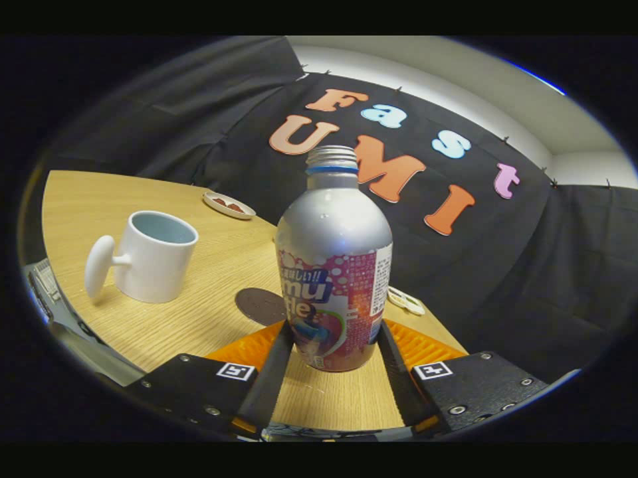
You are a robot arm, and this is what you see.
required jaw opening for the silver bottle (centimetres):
6
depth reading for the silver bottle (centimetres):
10
